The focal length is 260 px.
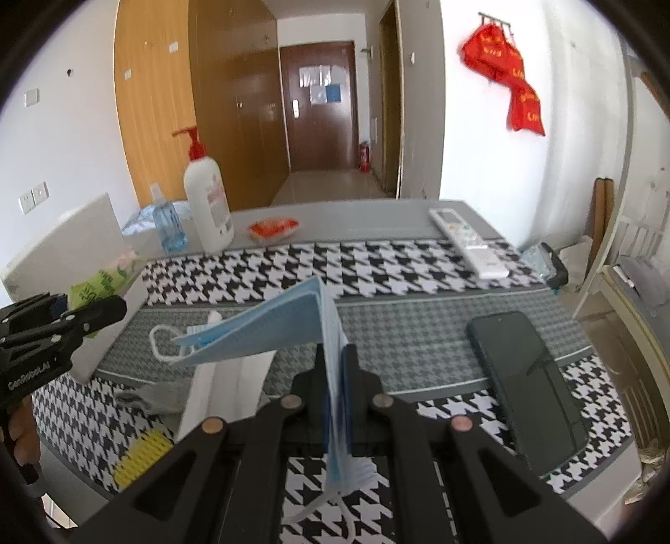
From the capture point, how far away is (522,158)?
3.302ft

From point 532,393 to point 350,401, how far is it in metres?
0.179

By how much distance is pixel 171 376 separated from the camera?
0.196m

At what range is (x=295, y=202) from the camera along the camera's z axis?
252.6 cm

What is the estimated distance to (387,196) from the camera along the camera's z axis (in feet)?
8.274

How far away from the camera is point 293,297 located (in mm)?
114

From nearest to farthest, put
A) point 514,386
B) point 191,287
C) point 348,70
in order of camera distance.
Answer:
point 514,386 < point 191,287 < point 348,70

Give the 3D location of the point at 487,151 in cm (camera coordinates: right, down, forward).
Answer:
(77.9, -68.6, 101.8)

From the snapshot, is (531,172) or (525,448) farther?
(531,172)

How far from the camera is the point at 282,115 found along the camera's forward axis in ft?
9.673

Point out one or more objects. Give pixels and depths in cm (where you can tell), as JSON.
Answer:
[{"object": "dark phone", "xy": [526, 385], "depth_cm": 15.5}, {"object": "blue face mask", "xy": [268, 331], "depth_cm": 12.6}, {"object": "green pack", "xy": [99, 287]}, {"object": "yellow brush", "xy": [140, 458]}]

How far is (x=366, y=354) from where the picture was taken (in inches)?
8.42

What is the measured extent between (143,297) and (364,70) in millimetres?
3787

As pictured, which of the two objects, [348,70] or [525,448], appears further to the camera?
[348,70]

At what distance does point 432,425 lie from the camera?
0.213 feet

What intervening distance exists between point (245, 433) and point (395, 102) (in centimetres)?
275.6

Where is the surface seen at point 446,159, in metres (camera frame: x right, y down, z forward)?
(0.547, -0.620, 1.076)

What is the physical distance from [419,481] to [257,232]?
14.85 inches
